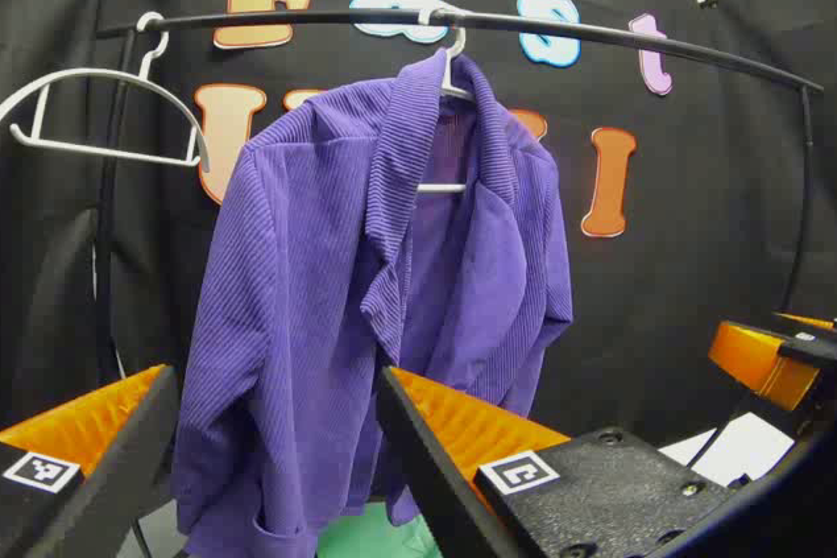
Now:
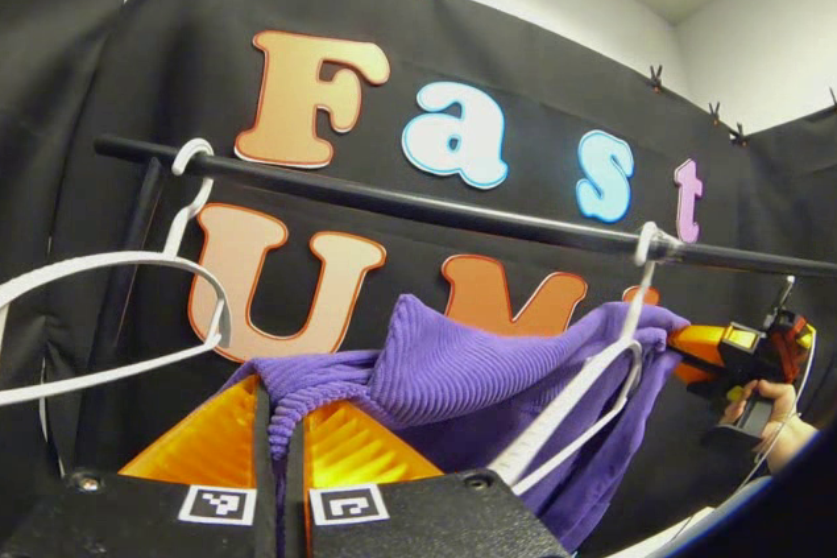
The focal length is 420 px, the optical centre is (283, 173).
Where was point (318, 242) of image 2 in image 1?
[290, 99]
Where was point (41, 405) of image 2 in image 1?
[98, 285]
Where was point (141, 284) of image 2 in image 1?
[165, 174]
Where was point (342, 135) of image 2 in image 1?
[298, 19]
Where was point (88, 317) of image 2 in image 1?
[129, 210]
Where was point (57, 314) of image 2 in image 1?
[101, 208]
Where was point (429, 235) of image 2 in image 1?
hidden
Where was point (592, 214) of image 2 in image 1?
[540, 59]
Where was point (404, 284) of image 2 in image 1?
hidden
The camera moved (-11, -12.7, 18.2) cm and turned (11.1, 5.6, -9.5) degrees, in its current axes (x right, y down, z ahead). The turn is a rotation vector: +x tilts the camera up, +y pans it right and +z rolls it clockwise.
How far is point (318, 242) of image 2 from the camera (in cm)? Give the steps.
In image 1: (290, 99)
Lens distortion: too large to triangulate
Depth ≈ 65.5 cm
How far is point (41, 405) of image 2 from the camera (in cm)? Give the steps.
In image 1: (98, 285)
Lens distortion: too large to triangulate
Depth ≈ 58.5 cm
